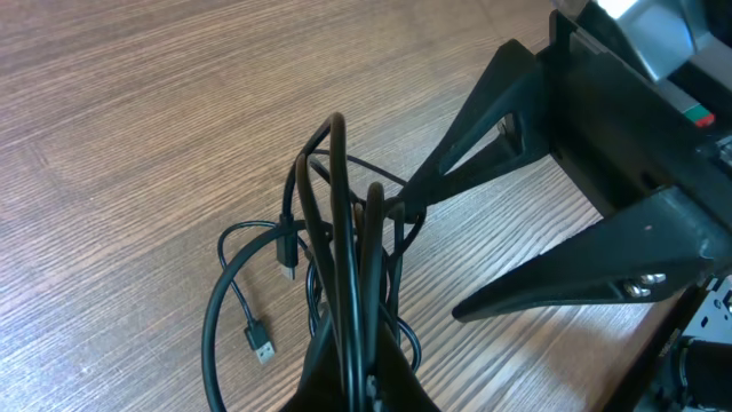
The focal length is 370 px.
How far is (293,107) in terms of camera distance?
1.040 feet

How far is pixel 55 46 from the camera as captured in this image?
0.26 metres

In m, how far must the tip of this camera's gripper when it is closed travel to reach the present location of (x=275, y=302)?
0.20

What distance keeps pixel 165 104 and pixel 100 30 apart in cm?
7.3

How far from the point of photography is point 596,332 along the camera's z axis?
1.247 feet

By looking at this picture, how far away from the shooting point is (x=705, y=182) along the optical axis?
0.10 metres

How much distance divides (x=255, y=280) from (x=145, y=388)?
0.313ft

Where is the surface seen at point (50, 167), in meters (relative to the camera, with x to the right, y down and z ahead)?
(-0.213, -0.026, 0.247)

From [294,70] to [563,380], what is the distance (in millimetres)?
382

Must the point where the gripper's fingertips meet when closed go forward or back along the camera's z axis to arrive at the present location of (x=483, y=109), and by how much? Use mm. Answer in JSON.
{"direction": "forward", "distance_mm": 47}

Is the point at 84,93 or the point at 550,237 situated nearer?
the point at 84,93

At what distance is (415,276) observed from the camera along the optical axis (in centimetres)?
32.3

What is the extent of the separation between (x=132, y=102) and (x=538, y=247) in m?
0.38

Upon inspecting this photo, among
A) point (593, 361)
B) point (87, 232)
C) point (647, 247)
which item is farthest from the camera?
point (593, 361)

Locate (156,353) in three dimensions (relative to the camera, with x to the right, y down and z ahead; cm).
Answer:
(-14.0, 9.7, 24.5)

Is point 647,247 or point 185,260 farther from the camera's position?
point 185,260

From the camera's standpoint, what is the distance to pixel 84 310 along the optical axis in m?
0.24

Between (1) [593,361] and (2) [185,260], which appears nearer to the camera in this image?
(2) [185,260]

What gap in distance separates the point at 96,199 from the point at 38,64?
105 millimetres

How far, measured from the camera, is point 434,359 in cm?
31.2

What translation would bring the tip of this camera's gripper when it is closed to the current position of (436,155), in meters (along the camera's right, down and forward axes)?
(0.030, -0.055, 0.059)

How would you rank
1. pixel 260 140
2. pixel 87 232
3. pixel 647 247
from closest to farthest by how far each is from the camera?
pixel 647 247
pixel 87 232
pixel 260 140

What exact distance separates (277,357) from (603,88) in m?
0.26

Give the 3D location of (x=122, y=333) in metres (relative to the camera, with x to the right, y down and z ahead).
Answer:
(-0.160, 0.083, 0.241)

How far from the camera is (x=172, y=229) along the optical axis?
26.4 centimetres

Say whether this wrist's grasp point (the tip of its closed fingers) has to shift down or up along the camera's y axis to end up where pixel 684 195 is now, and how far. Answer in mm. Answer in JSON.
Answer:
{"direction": "up", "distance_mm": 37}

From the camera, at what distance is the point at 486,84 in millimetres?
143
